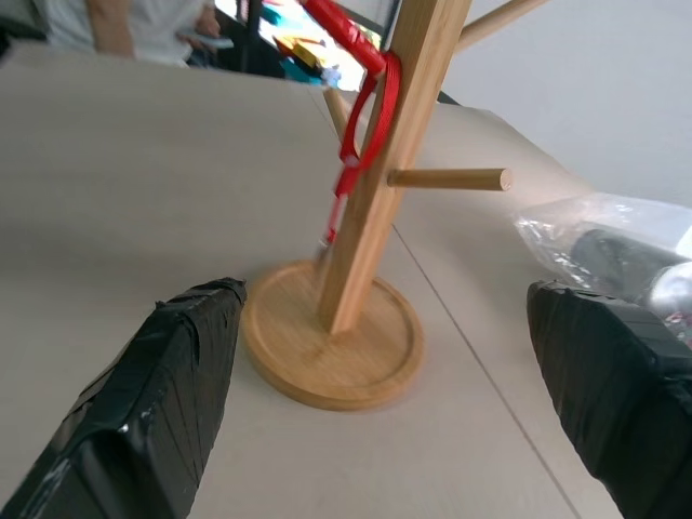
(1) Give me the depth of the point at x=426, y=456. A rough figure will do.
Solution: Around 24 centimeters.
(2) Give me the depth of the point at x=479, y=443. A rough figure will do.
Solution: Around 25 centimeters.
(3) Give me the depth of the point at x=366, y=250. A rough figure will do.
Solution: Around 24 centimeters.
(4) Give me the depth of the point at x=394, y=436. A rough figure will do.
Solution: Around 24 centimeters.
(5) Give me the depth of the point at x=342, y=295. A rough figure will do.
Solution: Around 26 centimeters.
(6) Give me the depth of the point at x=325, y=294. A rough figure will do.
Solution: Around 27 centimeters.
